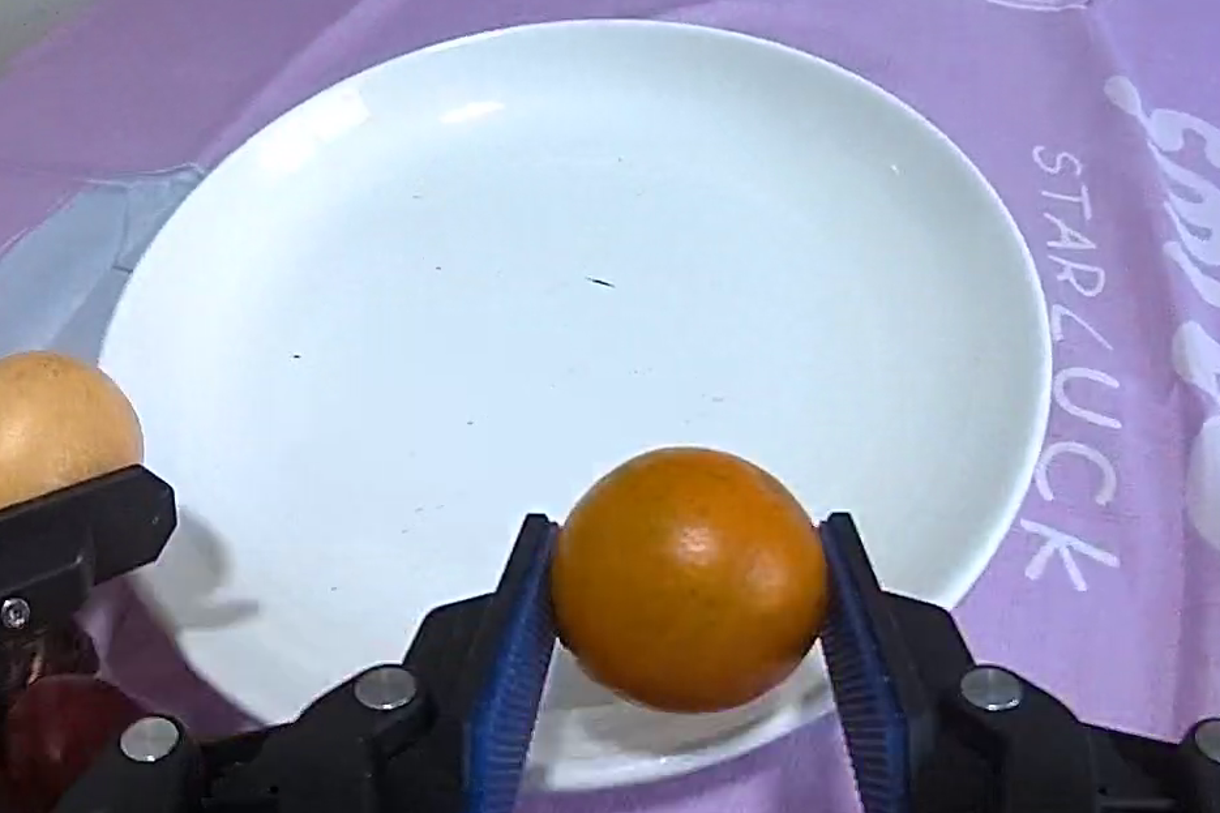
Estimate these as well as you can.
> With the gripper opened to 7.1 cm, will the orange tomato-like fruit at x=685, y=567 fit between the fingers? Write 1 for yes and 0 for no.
1
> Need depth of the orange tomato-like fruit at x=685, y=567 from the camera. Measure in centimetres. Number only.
9.9
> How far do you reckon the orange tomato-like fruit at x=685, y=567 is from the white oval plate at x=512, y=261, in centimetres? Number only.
16.4
